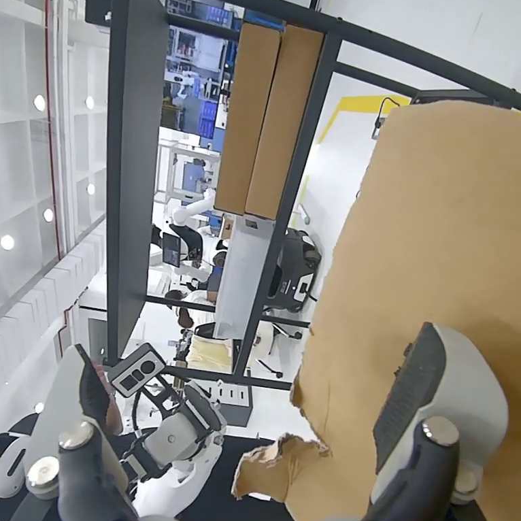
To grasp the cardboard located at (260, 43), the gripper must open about 6 centimetres.
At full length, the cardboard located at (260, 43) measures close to 31 centimetres.
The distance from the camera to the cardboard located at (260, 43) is 51 centimetres.
